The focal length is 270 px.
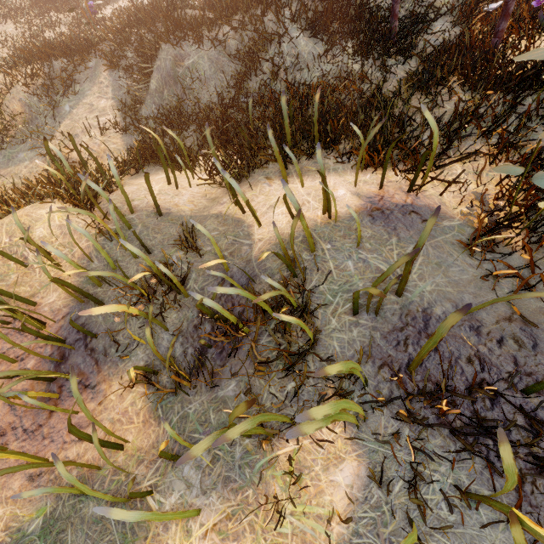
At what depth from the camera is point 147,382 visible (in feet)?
8.89

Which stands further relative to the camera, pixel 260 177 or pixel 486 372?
pixel 260 177

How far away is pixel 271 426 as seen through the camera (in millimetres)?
2416

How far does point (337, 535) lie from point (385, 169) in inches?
146

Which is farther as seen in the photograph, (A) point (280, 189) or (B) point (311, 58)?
(B) point (311, 58)

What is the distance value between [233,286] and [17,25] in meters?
15.0

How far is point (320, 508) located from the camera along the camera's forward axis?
2027 millimetres

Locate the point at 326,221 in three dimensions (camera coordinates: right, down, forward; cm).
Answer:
(73, -67, 360)

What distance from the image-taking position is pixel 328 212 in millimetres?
3543

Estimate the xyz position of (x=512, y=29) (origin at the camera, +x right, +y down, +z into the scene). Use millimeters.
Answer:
(4468, -4499, 5043)

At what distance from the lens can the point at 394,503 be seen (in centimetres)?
194

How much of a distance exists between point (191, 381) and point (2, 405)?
231cm

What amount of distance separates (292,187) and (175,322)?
2655mm

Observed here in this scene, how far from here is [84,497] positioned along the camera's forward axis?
2.46m

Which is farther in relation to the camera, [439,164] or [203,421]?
[439,164]

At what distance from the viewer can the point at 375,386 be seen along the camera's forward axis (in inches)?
93.4

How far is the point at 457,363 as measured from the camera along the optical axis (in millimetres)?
2350

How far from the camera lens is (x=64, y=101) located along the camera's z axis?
7.56m

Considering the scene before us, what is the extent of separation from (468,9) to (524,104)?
393 cm

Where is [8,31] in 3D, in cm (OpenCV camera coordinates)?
(-1008, -917, 1039)

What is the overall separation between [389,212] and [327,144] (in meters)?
2.00

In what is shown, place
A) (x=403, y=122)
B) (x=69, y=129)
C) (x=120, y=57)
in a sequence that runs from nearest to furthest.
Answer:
1. (x=403, y=122)
2. (x=69, y=129)
3. (x=120, y=57)

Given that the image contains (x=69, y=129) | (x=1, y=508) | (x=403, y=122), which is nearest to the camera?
(x=1, y=508)
